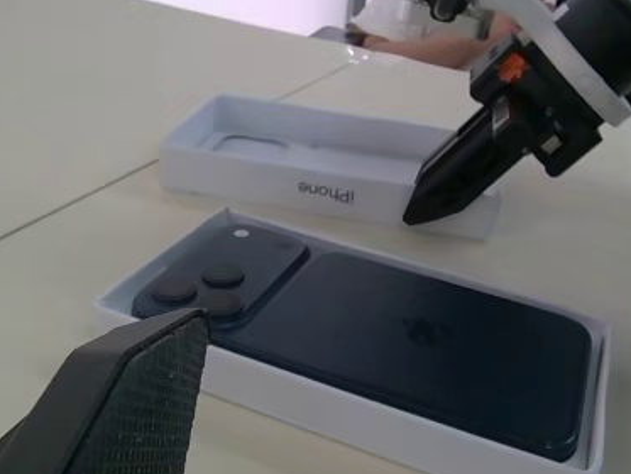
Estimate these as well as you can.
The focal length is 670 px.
1. Measure pixel (281,236) to pixel (440,464), straight line. Use centimeters. Just the number.
12.8
2. What's the camera depth reading for pixel (70,471)? Use centimeters. Just the number.
6.2
3. distance from pixel (523,332) to pixel (222,422)? Use centimeters. Just the number.
11.6
4. What's the depth to pixel (410,292)? Use centimeters. Just the number.
26.8
5. I'd like the distance from the camera to pixel (523,332). Use centimeters. Just the number.
24.8
6. Which has the lower depth value, pixel (472,5) or pixel (222,422)?
pixel (222,422)
7. Is the camera closer to pixel (440,464) than to pixel (281,236)? (Y/N)
Y
